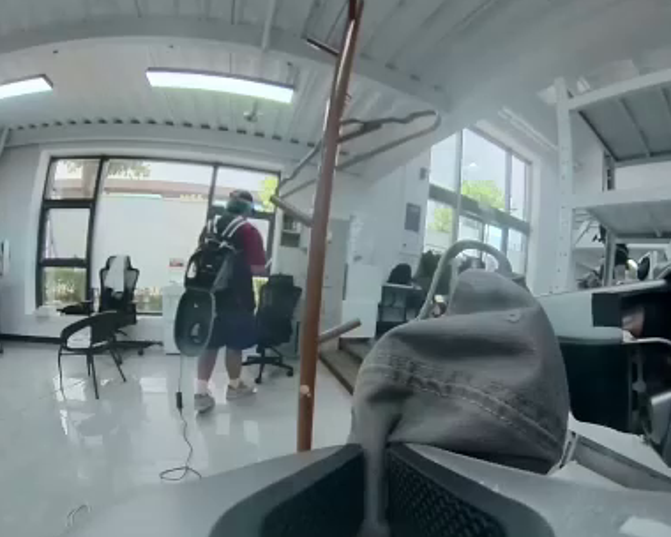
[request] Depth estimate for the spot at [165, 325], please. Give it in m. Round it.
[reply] 2.8 meters
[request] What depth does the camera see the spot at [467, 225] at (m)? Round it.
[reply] 4.5 meters
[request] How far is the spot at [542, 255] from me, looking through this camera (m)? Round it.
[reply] 5.0 meters
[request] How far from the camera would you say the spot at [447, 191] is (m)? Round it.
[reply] 4.3 meters
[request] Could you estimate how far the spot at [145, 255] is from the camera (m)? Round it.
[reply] 3.1 meters
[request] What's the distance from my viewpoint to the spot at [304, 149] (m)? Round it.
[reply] 3.5 meters
